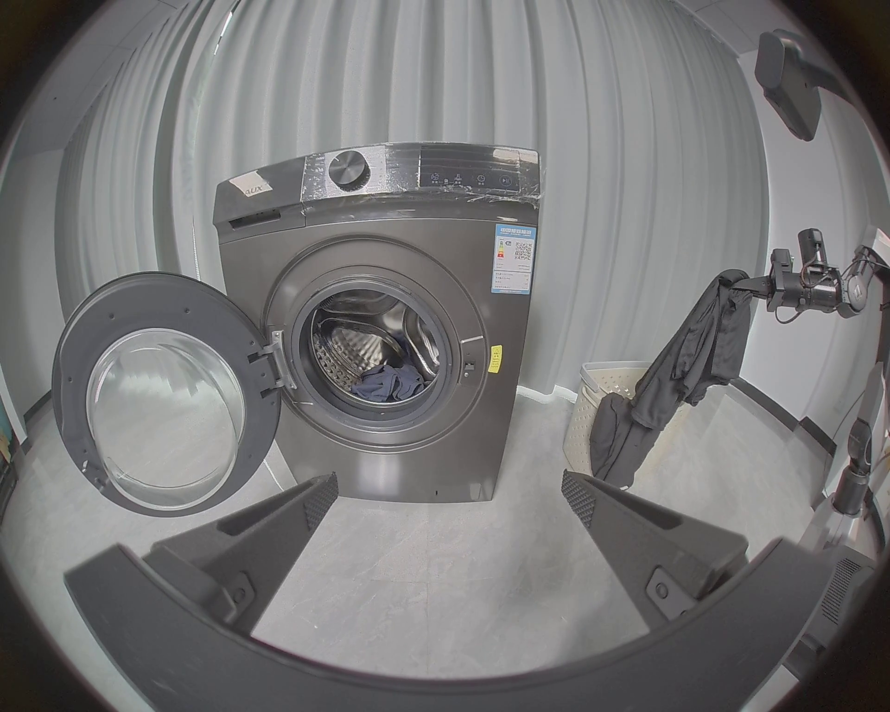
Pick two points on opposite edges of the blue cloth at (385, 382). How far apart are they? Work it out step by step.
Actual span ≈ 18.5 cm
Endpoints: (351, 387), (422, 378)
Span in pixels = sqrt((422 - 351)^2 + (387 - 378)^2) = 72 px
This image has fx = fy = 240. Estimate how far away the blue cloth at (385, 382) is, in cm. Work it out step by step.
Distance from the camera = focal length * actual span / span in pixels = 240 * 18.5 / 72 = 61.7 cm
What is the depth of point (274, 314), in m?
0.405
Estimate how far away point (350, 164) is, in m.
0.284
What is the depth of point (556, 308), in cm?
98.7
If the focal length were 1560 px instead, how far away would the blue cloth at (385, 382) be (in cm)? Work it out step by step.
Distance from the camera = focal length * actual span / span in pixels = 1560 * 18.5 / 72 = 400.8 cm
